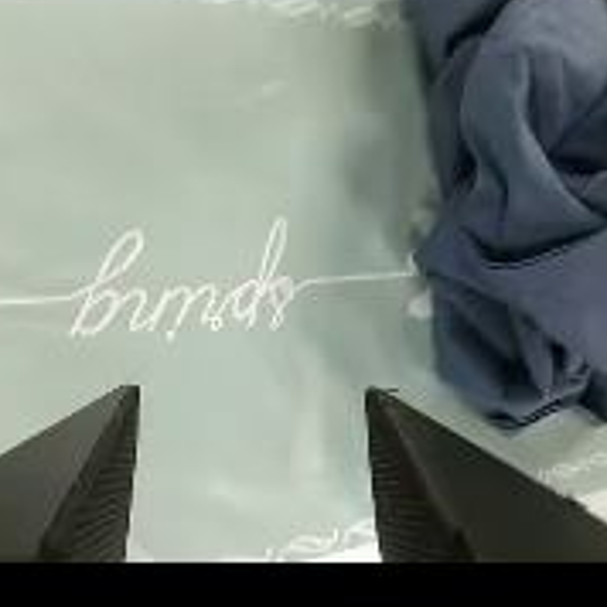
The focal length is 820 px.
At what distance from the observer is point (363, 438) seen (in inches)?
14.38

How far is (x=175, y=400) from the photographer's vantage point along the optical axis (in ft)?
1.01

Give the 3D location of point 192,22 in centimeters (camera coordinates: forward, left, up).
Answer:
(30.9, 4.2, 10.7)

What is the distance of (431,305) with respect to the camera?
38.9 centimetres

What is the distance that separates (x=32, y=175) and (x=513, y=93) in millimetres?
183

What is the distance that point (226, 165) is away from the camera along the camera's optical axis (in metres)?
0.32

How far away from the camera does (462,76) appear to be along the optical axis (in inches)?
13.89

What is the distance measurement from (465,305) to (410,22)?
133 millimetres

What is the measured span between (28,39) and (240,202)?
98 millimetres

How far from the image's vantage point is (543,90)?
330mm

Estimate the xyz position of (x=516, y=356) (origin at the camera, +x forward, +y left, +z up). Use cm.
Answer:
(39.8, -10.2, -2.5)

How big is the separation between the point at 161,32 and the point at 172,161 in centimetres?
4.8

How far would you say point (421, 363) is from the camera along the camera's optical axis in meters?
0.39

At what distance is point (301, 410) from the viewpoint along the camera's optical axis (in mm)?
344

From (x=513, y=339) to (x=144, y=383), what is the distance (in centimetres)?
18.5

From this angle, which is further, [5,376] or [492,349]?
[492,349]

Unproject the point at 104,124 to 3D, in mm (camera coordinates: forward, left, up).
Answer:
(287, 71, 64)

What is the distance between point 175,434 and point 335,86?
0.531ft

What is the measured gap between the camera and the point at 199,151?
1.020 ft

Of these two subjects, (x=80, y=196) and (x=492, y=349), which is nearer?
(x=80, y=196)
